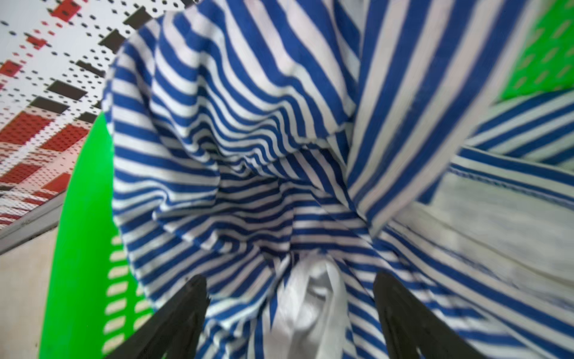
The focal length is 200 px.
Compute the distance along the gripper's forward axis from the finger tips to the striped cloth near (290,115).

Projected onto the approach axis, the distance from the fingertips to the striped cloth near (290,115) comes to 2.2 centimeters.

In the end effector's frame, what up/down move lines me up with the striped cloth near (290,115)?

The up/down move of the end effector in its own frame that lines it up with the striped cloth near (290,115) is 7.1 centimeters up.

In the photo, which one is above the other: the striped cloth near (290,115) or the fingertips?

The striped cloth near (290,115) appears above the fingertips in the photo.

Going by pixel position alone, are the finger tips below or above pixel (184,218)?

In the photo, the finger tips are below pixel (184,218).

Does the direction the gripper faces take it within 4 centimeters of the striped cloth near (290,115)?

No.

